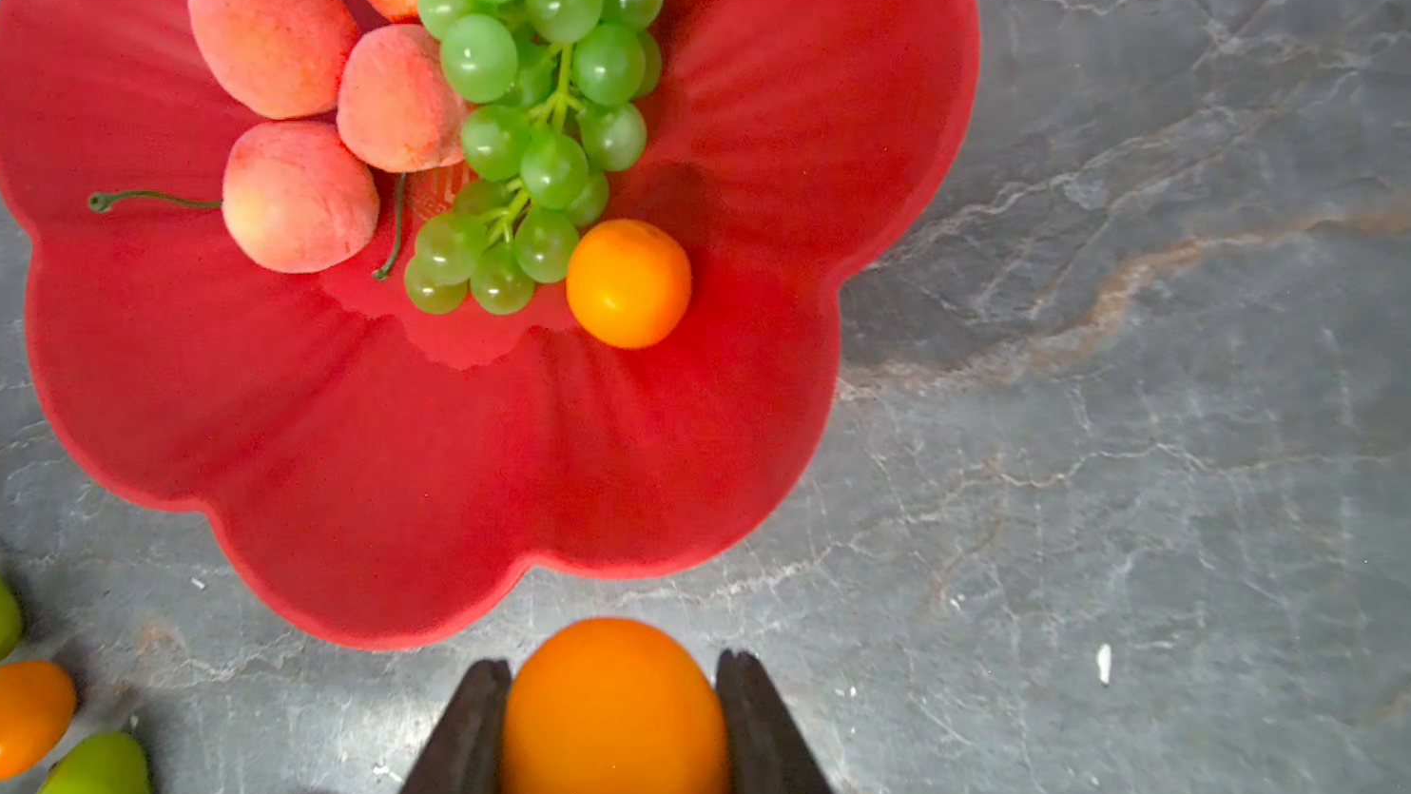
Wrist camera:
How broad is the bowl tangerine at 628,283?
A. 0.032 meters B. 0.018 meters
A
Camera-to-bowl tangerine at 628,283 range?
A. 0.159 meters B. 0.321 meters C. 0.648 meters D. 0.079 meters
A
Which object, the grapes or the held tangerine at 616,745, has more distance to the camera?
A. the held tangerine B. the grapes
B
